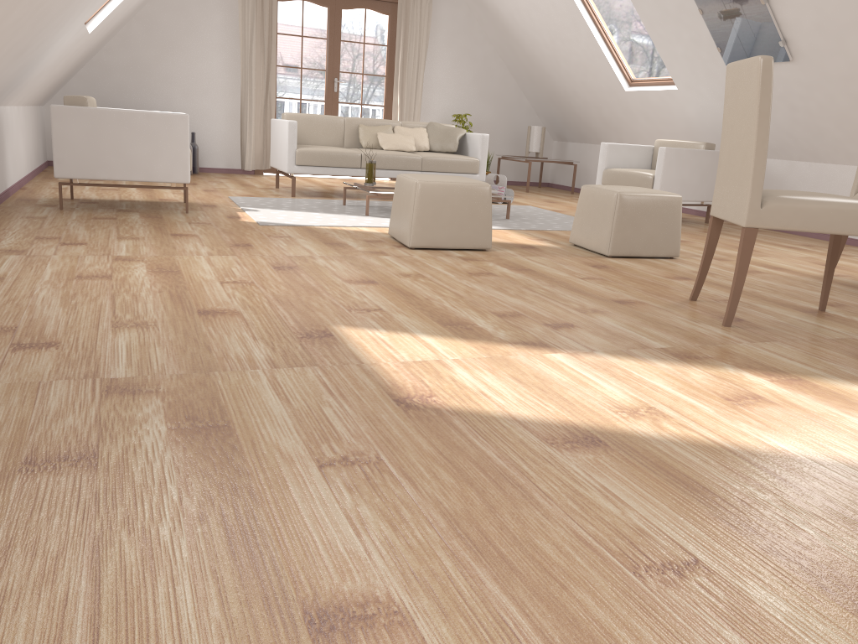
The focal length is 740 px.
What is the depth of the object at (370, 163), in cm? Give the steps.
Endpoints: (369, 145), (367, 185)
Real span ≈ 30.6 cm
Apparent span = √((369 - 367)² + (185 - 145)²) = 40 px
Distance = focal length × real span / apparent span = 740 × 30.6 / 40 = 566.1 cm
